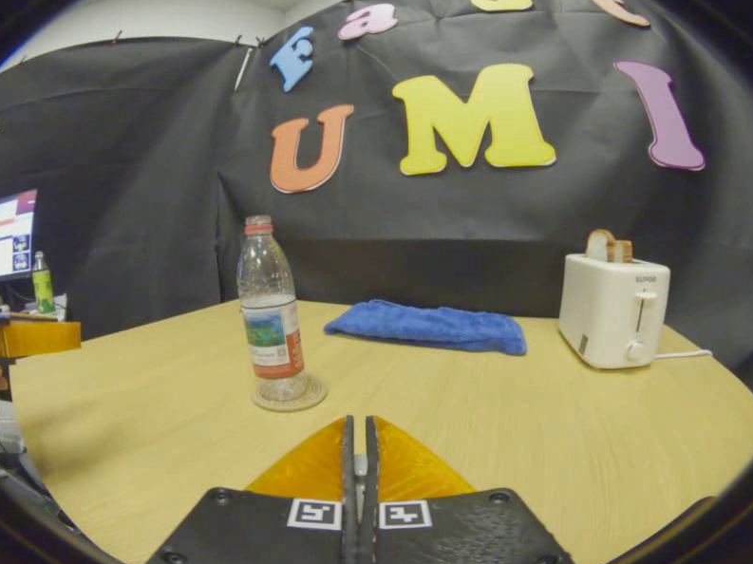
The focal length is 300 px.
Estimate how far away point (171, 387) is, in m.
0.318
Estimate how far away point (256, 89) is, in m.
0.909
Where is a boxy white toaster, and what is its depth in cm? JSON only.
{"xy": [616, 291], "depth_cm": 29.4}
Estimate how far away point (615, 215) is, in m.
0.426
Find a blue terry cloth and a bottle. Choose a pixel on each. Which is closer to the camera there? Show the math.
Blue terry cloth: pixel (473, 331), depth ≈ 48.1 cm
Bottle: pixel (267, 279), depth ≈ 28.2 cm
Comparison: 28.2 < 48.1
Closer: bottle
